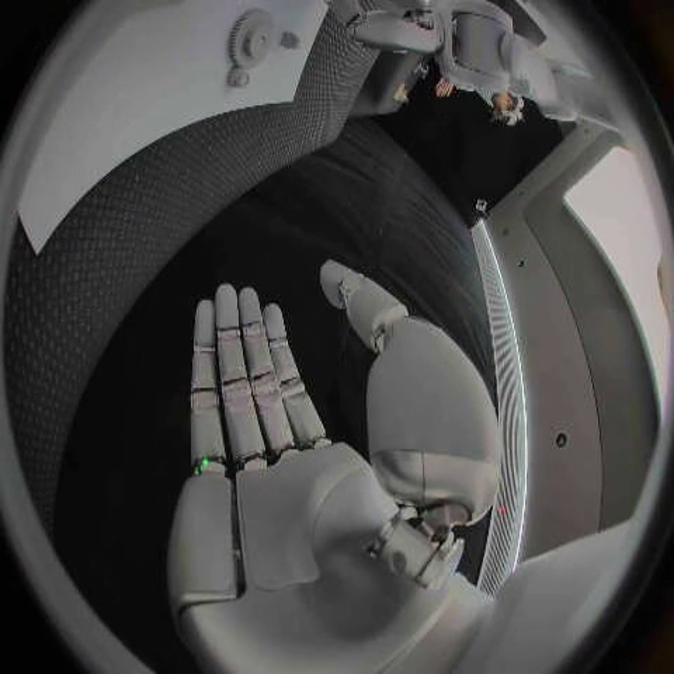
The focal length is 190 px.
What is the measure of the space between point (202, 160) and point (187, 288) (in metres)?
0.146

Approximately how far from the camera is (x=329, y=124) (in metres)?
0.447

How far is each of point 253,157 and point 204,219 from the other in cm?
12.7

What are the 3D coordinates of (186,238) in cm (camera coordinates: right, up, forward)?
(-22.6, 12.2, 22.7)

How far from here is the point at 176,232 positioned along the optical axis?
0.651ft

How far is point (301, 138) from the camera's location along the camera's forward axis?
14.66 inches

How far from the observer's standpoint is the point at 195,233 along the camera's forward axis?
0.248 metres

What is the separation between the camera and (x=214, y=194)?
0.234 metres

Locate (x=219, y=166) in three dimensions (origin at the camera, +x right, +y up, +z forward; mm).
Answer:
(-165, 200, 207)

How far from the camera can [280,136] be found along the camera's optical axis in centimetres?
29.5

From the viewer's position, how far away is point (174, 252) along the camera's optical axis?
0.217 m

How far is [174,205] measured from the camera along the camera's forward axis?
17.0 cm

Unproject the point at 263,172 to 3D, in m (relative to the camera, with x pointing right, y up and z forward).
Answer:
(-0.146, 0.280, 0.330)

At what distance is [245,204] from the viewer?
32.9cm

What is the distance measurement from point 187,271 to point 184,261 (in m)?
0.015
